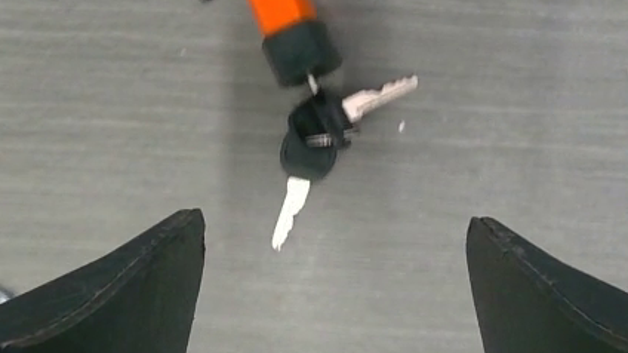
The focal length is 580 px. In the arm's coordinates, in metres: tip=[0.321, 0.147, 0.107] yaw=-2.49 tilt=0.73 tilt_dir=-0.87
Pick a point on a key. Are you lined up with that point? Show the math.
Key: pixel (296, 195)
Going straight down, the gripper lands at: (345, 173)
Gap right in the picture ≈ -0.020 m
Gap up in the picture ≈ -0.008 m
Picture right, in the arm's axes = (cos(yaw), sin(yaw)) = (cos(-2.49), sin(-2.49)) = (-0.795, -0.606)
Picture up, in the arm's axes = (-sin(yaw), cos(yaw)) = (0.606, -0.795)
Move = gap right × picture right + gap up × picture up = -0.020 × (-0.795, -0.606) + (-0.008) × (0.606, -0.795) = (0.011, 0.018) m
Target = tip + move = (0.321, 0.147) + (0.011, 0.018) = (0.332, 0.165) m
Distance to move = √(0.011² + 0.018²) = 0.021 m
Lined up (within 0.02 m)? 0.021 ≥ 0.02, so no
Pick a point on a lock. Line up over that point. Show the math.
Lock: pixel (299, 49)
Going straight down, the gripper lands at: (345, 173)
Gap right in the picture ≈ -0.014 m
Gap up in the picture ≈ 0.048 m
Picture right, in the arm's axes = (cos(yaw), sin(yaw)) = (cos(-2.49), sin(-2.49)) = (-0.795, -0.606)
Picture up, in the arm's axes = (-sin(yaw), cos(yaw)) = (0.606, -0.795)
Move = gap right × picture right + gap up × picture up = -0.014 × (-0.795, -0.606) + 0.048 × (0.606, -0.795) = (0.040, -0.030) m
Target = tip + move = (0.321, 0.147) + (0.040, -0.030) = (0.361, 0.117) m
Distance to move = √(0.040² + (-0.030)²) = 0.050 m
Already lined up (within 0.02 m)? 0.050 ≥ 0.02, so no
